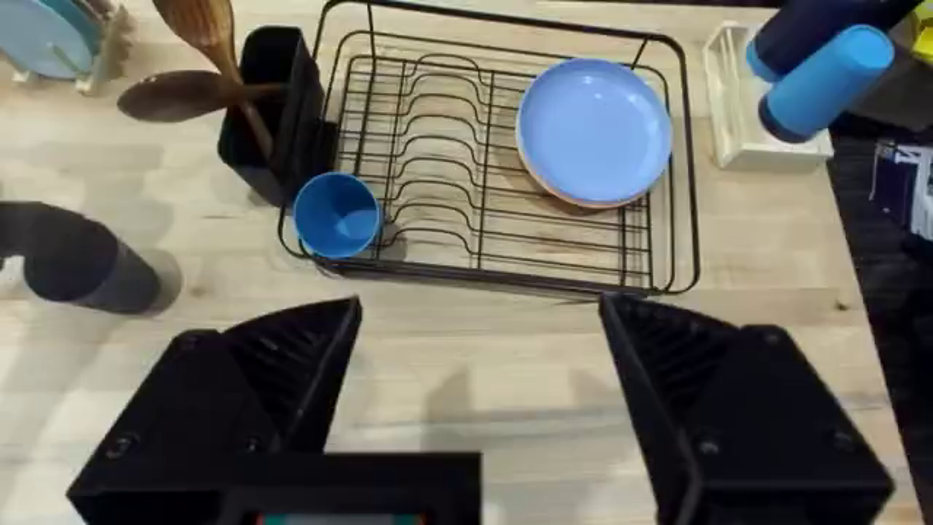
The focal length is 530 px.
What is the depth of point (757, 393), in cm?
13.1
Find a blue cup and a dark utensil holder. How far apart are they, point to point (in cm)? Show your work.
Blue cup: at (336, 210), depth ≈ 54.8 cm
Dark utensil holder: at (277, 60), depth ≈ 54.0 cm
Difference in the image plane ≈ 16.2 cm
Depth difference = 54.8 − 54.0 = 0.8 cm
Total distance = √(difference in the image plane² + depth difference²) = √(16.2² + 0.8²) = 16.2 cm
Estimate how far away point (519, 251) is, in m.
0.600
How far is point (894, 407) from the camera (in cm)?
145.6
